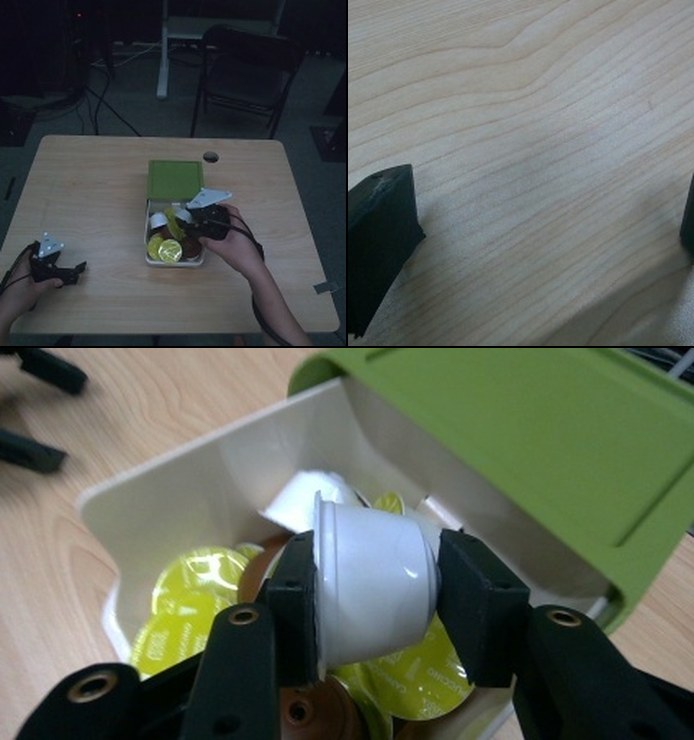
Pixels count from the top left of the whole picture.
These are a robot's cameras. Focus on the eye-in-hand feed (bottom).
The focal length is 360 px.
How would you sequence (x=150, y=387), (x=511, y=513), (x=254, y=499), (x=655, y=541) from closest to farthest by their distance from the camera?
1. (x=655, y=541)
2. (x=511, y=513)
3. (x=254, y=499)
4. (x=150, y=387)

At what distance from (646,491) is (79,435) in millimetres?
355

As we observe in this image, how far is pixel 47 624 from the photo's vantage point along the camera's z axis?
0.20 m

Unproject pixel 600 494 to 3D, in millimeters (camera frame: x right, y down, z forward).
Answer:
(87, -17, 121)

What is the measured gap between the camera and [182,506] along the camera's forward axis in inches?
5.80

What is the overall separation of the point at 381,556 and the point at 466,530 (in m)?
0.09

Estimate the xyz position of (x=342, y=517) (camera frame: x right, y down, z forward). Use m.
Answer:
(-0.001, -0.007, 0.096)

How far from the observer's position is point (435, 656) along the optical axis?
0.13 metres

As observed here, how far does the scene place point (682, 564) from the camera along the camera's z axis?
26.5 cm

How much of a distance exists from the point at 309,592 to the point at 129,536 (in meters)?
0.10

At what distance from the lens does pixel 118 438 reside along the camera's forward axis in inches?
10.94

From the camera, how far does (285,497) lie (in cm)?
16.4

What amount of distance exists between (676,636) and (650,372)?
17.7 centimetres

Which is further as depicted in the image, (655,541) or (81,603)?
(81,603)

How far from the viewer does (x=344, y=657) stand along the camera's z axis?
0.09 m

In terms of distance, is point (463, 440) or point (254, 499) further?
point (254, 499)

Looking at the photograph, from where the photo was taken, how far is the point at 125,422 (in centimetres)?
28.7
